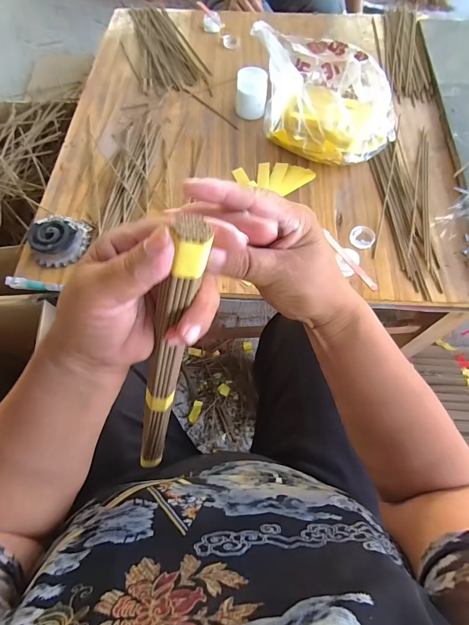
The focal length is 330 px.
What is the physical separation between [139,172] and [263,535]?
1.810 ft

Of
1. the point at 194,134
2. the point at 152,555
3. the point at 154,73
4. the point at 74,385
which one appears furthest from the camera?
the point at 154,73

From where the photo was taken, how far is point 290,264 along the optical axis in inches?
8.02

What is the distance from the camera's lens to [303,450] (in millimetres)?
405

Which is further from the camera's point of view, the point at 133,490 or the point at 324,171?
the point at 324,171

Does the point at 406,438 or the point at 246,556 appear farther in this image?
the point at 406,438

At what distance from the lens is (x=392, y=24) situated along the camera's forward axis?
75.1cm

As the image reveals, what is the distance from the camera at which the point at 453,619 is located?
17.3 centimetres

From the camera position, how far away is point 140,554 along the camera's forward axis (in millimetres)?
188

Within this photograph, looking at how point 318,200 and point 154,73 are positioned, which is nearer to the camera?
point 318,200

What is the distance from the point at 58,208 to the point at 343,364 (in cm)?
52.0

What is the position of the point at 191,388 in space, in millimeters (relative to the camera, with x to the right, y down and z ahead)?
(-113, 200, 857)

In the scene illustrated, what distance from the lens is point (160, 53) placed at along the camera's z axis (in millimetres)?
696

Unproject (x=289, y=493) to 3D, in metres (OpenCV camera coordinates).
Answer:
(0.042, 0.139, 0.251)

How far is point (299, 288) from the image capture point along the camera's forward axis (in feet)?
0.690

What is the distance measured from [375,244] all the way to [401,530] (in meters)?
0.390

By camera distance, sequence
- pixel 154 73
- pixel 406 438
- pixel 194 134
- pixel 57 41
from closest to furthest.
pixel 406 438 < pixel 194 134 < pixel 154 73 < pixel 57 41

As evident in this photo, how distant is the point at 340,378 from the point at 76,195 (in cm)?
52.4

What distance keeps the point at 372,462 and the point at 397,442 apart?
3.3 centimetres

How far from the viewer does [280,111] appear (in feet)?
1.868

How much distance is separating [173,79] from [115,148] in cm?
22.2

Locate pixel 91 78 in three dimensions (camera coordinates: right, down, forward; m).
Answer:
(-0.293, -0.481, 0.672)

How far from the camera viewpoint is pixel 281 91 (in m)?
0.567
